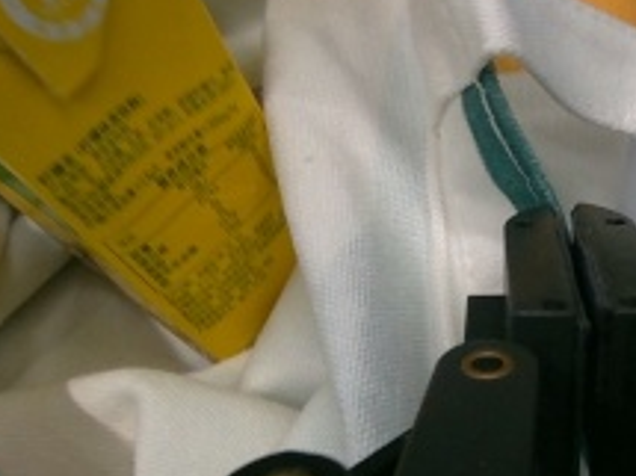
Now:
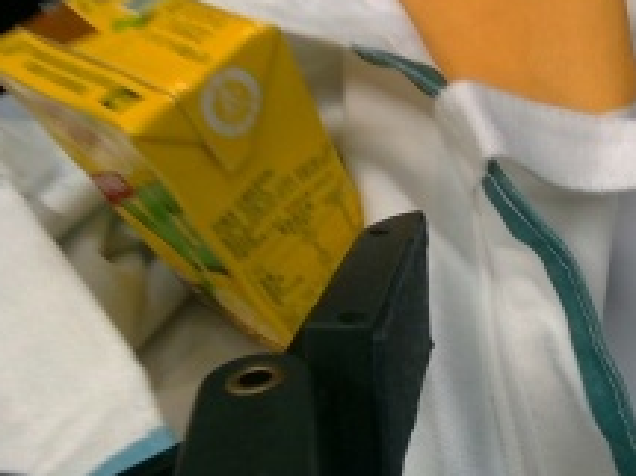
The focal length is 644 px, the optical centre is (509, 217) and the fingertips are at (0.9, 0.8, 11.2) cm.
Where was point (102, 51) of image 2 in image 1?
out of view
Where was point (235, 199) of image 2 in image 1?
[77, 138]
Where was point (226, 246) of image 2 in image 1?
[66, 207]
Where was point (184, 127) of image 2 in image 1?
out of view
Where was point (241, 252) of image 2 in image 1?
[92, 215]
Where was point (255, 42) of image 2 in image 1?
out of view
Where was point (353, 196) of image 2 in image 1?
[264, 135]
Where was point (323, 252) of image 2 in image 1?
[228, 214]
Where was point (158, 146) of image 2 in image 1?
out of view
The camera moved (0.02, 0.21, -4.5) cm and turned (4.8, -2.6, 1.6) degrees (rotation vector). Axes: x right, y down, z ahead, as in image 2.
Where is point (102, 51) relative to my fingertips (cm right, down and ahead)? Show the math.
Match in image 1: out of view, so can't triangulate
Estimated depth ≈ 14.0 cm
Right of the camera = (x − centre x) × depth / focal length = (102 − 509) × 14.0 / 644 = -8.8 cm
Down from the camera = (y − centre y) × depth / focal length = (51 − 217) × 14.0 / 644 = -3.6 cm
Offset = (right, down, depth) − fingertips = (-8.8, -3.6, 14.0) − (0.9, 0.8, 11.2) = (-9.7, -4.4, 2.8) cm
Between the fingers? no
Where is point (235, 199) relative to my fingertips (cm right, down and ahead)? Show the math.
Match in image 1: (77, 138)
Lens distortion: small
Corrected for the turn = (77, 138) rotated by (-4.8, 2.6, -1.6) degrees = (119, 205)
Parallax in x = 119 − 235 = -116 px
Pixels from centre = 119 − 509 = -390 px
Depth = (focal length × move right − pixels from centre × move ahead) / parallax = (644 × 0.02 − (-390) × (-4.5)) / (-116) = (12.88 − 1755) / (-116) = -1742.12 / (-116) = 15.0 cm
Right of the camera = (x − centre x) × depth / focal length = (235 − 509) × 15.0 / 644 = -6.4 cm
Down from the camera = (y − centre y) × depth / focal length = (199 − 217) × 15.0 / 644 = -0.4 cm
Offset = (right, down, depth) − fingertips = (-6.4, -0.4, 15.0) − (0.9, 0.8, 11.2) = (-7.3, -1.2, 3.8) cm
Between the fingers? no
